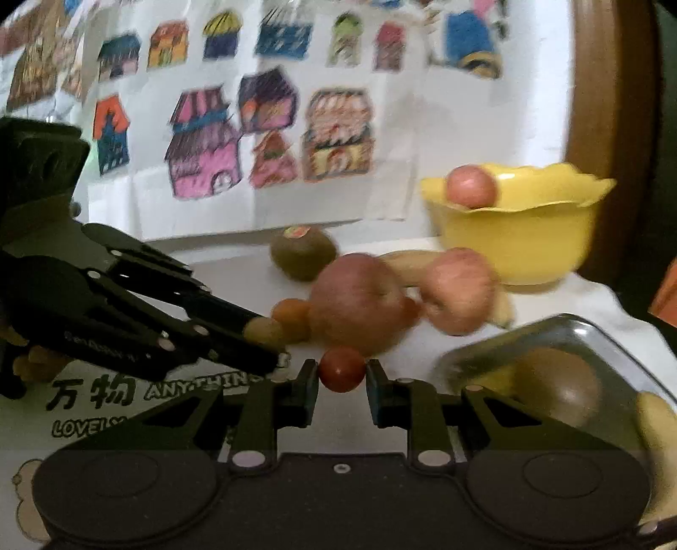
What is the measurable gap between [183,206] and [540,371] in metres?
0.333

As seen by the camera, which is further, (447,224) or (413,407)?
(447,224)

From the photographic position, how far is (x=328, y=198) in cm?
33.6

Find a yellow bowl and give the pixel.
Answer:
(521, 241)

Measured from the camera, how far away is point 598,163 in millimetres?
293

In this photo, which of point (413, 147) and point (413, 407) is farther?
point (413, 147)

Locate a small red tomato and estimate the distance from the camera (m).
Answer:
(342, 370), 0.128 m

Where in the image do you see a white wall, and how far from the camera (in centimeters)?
(444, 140), 35.0 centimeters

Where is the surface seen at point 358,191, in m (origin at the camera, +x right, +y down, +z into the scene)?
(0.019, -0.114, 0.346)

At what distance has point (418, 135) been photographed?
0.336 m

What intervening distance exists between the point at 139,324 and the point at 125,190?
22.9 cm

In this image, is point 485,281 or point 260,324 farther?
point 485,281

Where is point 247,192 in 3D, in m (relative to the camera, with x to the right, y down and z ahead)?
(-0.094, -0.100, 0.296)

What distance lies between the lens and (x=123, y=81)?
195 mm

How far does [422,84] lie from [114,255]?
34.9cm

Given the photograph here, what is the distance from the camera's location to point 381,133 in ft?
1.044

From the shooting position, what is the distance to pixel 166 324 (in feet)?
0.394

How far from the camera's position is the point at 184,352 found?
0.388 feet

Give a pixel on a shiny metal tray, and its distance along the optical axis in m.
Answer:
(609, 343), 0.213 m

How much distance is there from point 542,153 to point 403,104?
0.816 feet

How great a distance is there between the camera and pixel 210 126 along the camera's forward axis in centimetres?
25.4
